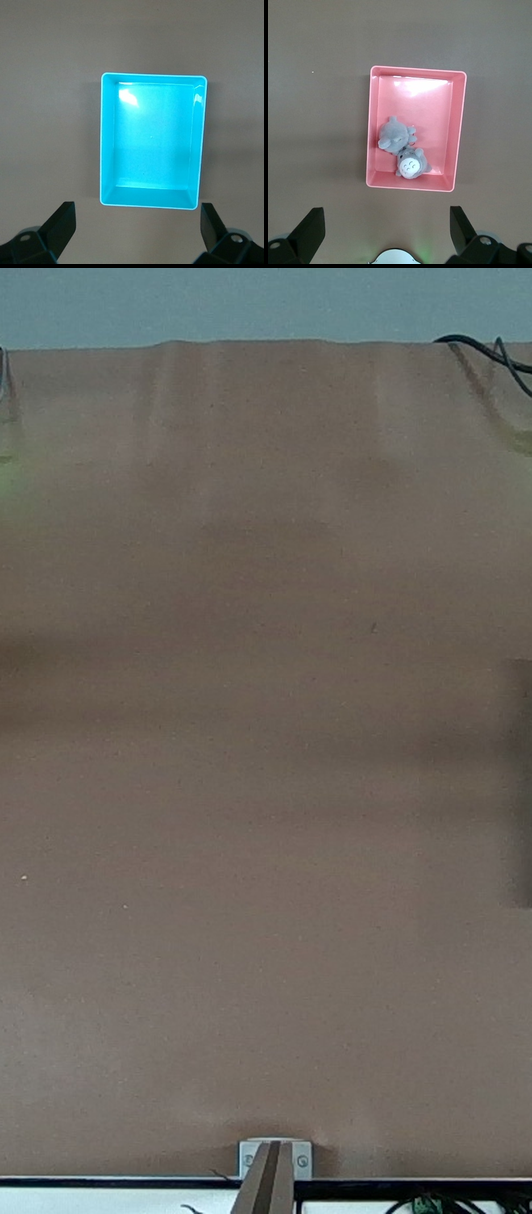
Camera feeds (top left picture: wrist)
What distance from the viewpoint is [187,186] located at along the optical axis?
0.60m

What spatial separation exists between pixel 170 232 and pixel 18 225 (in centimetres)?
46.4

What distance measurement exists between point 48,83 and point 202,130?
435 millimetres

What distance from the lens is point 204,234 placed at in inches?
5.31

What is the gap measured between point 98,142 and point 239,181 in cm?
42.1

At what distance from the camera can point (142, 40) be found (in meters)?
0.57

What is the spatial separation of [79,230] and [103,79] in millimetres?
457

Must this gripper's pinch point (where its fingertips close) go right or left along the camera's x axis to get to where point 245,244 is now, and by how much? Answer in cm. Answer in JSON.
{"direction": "right", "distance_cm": 5.0}

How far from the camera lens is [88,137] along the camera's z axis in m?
0.62

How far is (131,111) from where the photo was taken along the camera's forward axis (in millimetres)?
598

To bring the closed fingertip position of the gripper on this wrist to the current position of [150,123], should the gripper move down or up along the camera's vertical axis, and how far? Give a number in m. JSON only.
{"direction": "up", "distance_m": 0.089}

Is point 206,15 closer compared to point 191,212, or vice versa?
point 206,15

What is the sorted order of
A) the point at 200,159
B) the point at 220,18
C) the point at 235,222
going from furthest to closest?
the point at 235,222 > the point at 220,18 > the point at 200,159

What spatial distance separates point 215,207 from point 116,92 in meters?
0.44

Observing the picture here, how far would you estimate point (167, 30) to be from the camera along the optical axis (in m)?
0.56

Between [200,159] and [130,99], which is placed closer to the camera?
[200,159]

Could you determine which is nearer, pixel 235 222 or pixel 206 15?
pixel 206 15

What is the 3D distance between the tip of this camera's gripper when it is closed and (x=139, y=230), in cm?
52.7

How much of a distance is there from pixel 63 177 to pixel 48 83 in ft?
0.88

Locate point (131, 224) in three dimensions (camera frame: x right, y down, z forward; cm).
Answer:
(0.0, 27.8, 63.6)

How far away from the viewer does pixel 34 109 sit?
62.7cm

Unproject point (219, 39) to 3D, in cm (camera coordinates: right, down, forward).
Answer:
(23.2, -24.7, 54.9)

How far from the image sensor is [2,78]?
2.055 ft

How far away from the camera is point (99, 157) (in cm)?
62.3

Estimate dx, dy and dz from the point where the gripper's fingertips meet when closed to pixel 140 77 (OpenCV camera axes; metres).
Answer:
(0.018, -0.193, 0.341)

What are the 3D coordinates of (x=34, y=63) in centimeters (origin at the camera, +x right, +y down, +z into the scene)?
(-26.5, -18.8, 61.1)

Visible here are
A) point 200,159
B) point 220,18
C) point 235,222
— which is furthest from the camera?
point 235,222
